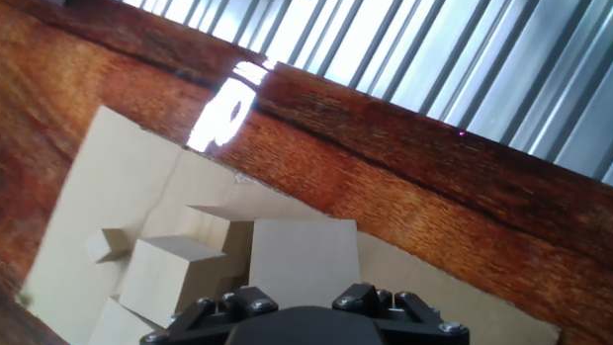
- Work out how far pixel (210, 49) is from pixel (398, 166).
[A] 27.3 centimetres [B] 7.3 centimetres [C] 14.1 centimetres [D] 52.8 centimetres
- [A] 27.3 centimetres
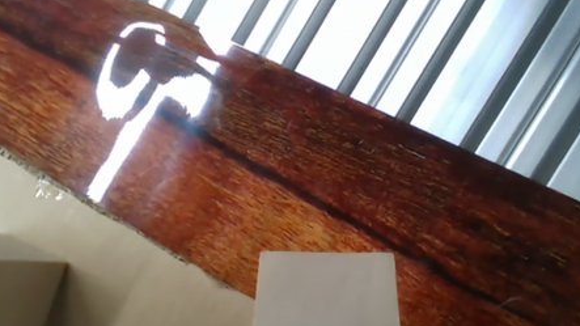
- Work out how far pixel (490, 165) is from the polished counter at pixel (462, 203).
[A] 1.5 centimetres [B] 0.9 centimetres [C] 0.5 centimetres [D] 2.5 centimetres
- [D] 2.5 centimetres
